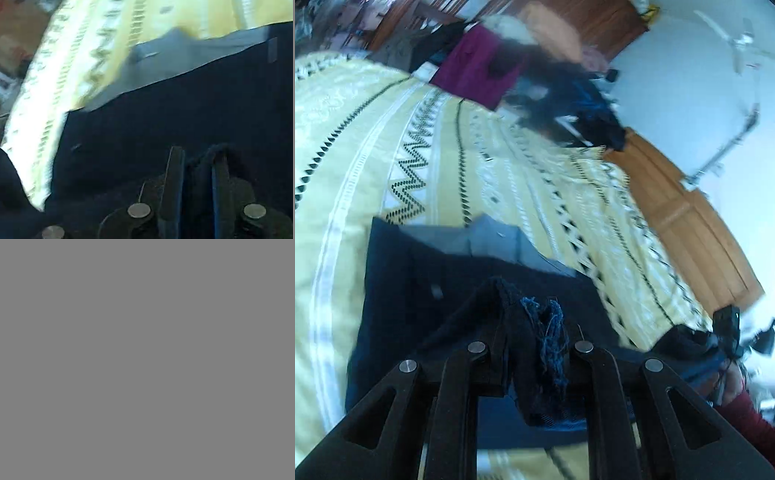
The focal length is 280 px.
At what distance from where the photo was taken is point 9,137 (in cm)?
104.7

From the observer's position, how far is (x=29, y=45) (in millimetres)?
1900

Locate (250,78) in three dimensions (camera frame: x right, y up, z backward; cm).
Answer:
(10.8, 4.3, -27.5)

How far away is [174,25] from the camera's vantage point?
0.478 meters

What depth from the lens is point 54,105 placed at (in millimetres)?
758

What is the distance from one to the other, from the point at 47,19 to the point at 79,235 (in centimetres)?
232.1

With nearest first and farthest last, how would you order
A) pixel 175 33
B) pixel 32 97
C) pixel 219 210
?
1. pixel 219 210
2. pixel 175 33
3. pixel 32 97

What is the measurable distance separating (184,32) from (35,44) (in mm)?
1795

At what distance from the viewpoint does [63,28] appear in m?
1.109

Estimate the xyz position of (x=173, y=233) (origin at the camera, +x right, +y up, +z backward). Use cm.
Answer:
(0.7, -3.3, -7.7)

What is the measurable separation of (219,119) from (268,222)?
212 millimetres

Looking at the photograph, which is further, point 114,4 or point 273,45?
point 114,4

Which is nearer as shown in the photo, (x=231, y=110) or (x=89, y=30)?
(x=231, y=110)

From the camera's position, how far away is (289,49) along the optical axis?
262 mm

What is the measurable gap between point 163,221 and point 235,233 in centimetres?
2.2

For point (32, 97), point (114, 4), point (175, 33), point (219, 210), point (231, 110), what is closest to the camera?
point (219, 210)

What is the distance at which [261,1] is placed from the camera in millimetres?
341

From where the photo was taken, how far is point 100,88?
585 mm

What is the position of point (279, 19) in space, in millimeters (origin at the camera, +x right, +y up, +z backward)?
(163, 123, -304)

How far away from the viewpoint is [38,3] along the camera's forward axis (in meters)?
2.101

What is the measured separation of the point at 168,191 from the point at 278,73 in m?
0.217

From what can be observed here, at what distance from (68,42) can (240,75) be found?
0.801 m

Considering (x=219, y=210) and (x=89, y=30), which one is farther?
(x=89, y=30)
